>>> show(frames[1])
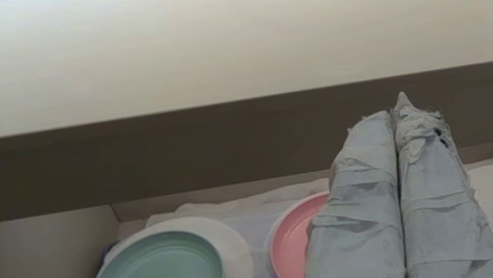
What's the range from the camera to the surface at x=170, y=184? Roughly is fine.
It's roughly 50 cm from the lens.

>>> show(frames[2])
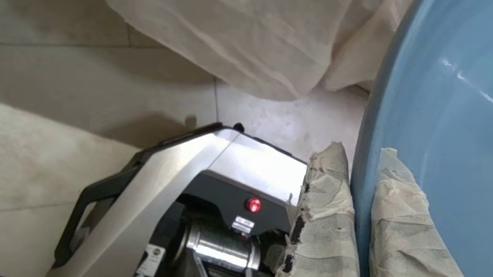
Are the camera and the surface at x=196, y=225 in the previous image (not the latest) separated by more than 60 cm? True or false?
True.

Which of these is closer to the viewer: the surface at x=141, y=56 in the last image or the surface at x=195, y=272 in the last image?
The surface at x=195, y=272 in the last image is closer to the camera.

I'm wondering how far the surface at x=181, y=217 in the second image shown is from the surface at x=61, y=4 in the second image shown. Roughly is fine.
48 cm or so.

